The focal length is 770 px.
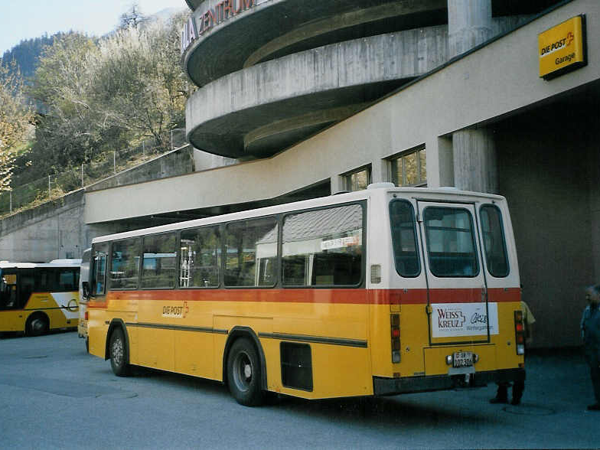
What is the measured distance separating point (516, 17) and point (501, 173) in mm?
4563

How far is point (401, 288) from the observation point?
8754 mm

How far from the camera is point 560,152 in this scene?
17.2 m

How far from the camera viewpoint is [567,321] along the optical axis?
55.6 ft

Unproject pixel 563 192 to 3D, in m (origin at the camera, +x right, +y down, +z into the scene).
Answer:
(5.80, -0.72, 17.09)

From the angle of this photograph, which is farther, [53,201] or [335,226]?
[53,201]

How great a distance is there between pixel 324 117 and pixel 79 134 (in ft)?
106

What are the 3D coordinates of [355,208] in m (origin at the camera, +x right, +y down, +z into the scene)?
(0.67, -0.20, 9.29)

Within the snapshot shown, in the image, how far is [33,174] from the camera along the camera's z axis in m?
48.1

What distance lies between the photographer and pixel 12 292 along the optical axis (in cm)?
2656

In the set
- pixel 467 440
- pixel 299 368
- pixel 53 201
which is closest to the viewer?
pixel 467 440

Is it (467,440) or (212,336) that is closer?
(467,440)

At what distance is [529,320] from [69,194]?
1227 inches

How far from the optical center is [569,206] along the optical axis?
1710 centimetres

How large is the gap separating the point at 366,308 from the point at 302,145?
16.1 metres

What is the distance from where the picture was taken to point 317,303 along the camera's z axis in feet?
31.5

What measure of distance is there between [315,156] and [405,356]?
15.2m

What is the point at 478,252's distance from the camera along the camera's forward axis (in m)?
9.57

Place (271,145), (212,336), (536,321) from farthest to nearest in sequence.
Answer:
1. (271,145)
2. (536,321)
3. (212,336)

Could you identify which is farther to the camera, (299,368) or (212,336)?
(212,336)

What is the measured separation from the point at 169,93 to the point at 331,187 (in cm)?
3705

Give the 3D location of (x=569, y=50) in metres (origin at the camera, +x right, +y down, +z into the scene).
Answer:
(4.14, -2.69, 11.96)

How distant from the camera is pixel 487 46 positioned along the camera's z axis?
1432 centimetres
